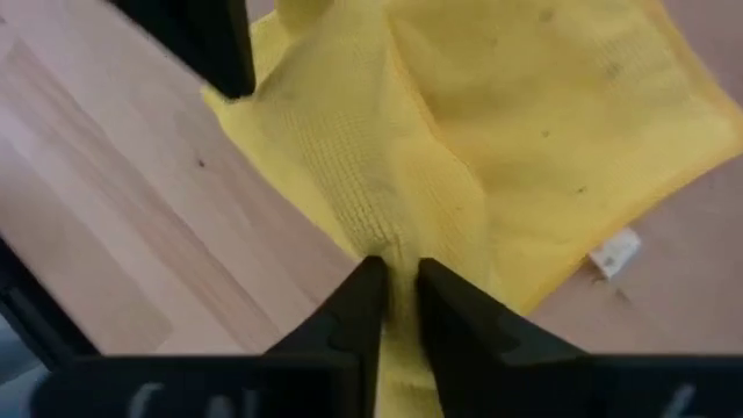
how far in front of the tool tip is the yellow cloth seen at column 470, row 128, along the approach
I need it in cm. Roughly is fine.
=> approximately 8 centimetres
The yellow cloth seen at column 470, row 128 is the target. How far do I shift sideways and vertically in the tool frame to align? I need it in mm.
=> right by 33 millimetres / up by 30 millimetres
